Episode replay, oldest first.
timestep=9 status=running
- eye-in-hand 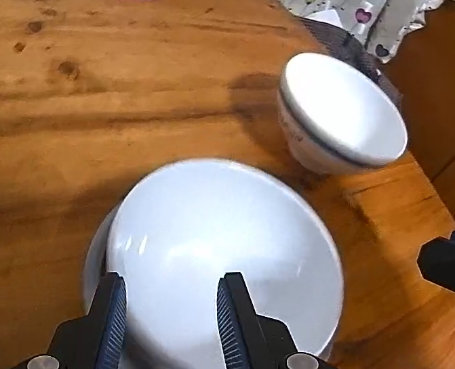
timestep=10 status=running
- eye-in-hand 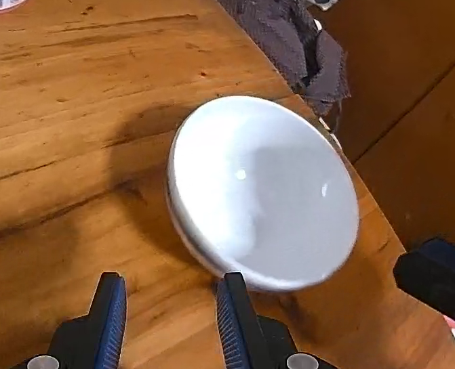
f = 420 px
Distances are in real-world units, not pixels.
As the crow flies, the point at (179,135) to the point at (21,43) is 16 cm.
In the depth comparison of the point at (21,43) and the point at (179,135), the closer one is the point at (179,135).
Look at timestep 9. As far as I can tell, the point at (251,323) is 10 cm from the camera.
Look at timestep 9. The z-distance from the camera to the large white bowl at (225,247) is 20 cm.
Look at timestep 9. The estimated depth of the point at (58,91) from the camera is 28 cm.
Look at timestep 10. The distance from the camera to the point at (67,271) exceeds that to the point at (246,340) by 12 cm.
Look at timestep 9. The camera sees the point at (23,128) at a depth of 25 cm.
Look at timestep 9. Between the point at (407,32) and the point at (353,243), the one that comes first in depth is the point at (353,243).
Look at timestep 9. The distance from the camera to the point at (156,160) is 28 cm.
